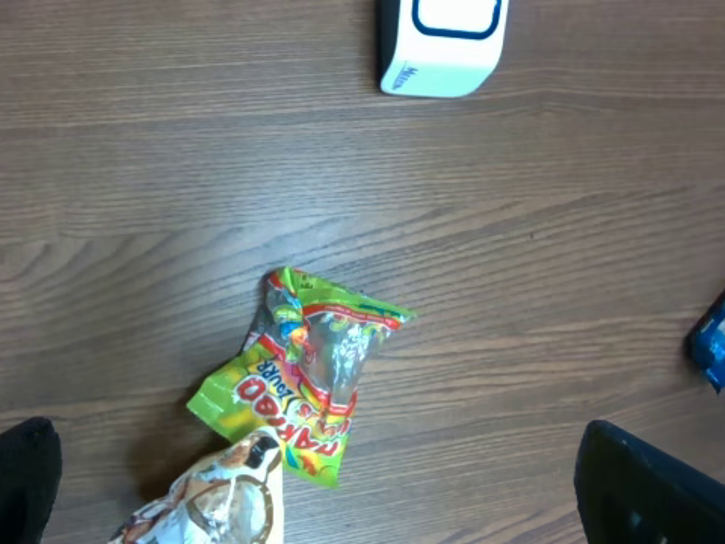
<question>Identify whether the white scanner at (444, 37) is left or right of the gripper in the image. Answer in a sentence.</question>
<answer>From the hand's current position, the white scanner at (444, 37) is to the right.</answer>
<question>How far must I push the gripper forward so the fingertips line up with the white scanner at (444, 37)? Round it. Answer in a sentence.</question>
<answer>Along where the gripper points, the separation between its tips and the white scanner at (444, 37) is 0.35 m.</answer>
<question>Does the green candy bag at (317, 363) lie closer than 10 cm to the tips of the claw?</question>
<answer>no</answer>
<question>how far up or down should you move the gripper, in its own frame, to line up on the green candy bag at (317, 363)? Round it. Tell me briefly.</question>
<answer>You'd move 0.15 m down.</answer>
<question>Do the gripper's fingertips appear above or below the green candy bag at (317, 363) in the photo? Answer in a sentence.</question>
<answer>The gripper's fingertips appear below the green candy bag at (317, 363) in the photo.</answer>
